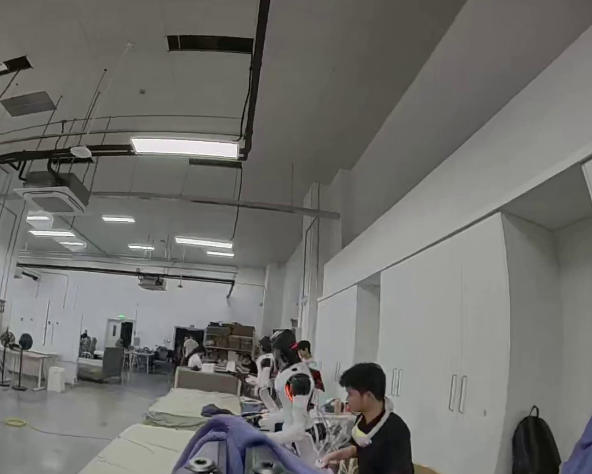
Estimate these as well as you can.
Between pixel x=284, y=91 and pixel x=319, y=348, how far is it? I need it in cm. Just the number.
433

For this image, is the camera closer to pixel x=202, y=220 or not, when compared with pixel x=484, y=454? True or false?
false

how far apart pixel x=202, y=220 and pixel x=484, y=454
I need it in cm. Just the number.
711

